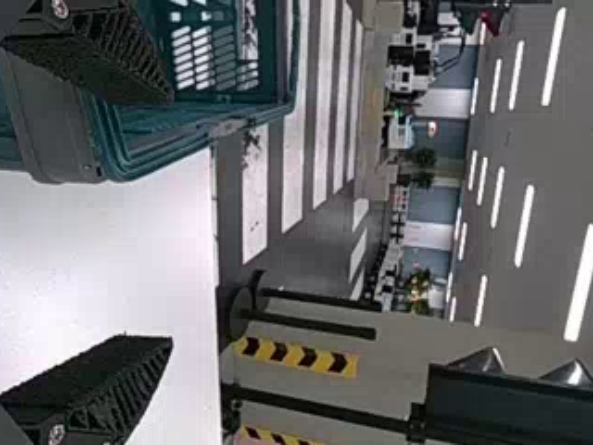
What's the camera's distance to the spot at <493, 214>?
8.14 meters
Tell me how far into the scene the spot at <547, 297> sits, measured from the camera.
4.60 meters
Could you estimate how far the spot at <165, 249> is from the camera?
0.52 meters
What depth would a depth sensor at the camera report for the spot at <464, 80>?
12.47 meters
Depth estimate for the spot at <443, 199>, please.
13.38 meters
